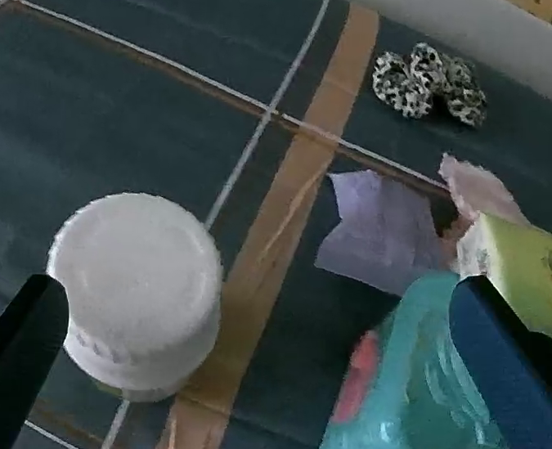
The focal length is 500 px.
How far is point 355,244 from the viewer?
0.719ft

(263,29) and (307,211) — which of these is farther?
(263,29)

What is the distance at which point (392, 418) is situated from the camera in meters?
0.15

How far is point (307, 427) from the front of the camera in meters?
0.22

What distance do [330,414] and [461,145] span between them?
201 millimetres

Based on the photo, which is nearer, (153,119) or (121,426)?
(121,426)

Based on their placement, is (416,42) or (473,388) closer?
(473,388)

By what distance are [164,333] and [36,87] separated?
0.20 m

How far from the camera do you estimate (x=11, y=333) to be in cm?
8.5

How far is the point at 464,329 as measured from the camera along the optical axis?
110 millimetres

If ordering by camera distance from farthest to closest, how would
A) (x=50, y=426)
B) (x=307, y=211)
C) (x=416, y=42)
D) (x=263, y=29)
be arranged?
(x=416, y=42)
(x=263, y=29)
(x=307, y=211)
(x=50, y=426)

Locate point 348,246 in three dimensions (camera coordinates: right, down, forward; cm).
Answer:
(3.2, 1.0, 21.8)

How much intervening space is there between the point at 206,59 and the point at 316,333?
18.2 centimetres

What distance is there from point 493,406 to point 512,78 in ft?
1.23

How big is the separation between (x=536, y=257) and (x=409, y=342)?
0.05m

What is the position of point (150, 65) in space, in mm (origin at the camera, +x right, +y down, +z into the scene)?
(-78, -97, 293)

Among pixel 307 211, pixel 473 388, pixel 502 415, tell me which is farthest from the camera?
pixel 307 211

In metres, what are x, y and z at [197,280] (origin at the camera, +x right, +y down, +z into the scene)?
(-0.022, 0.016, 0.141)

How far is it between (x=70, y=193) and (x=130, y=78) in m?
0.09

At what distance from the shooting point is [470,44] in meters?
0.41

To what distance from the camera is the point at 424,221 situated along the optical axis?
0.787 feet

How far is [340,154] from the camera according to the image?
298 millimetres

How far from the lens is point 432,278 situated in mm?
181
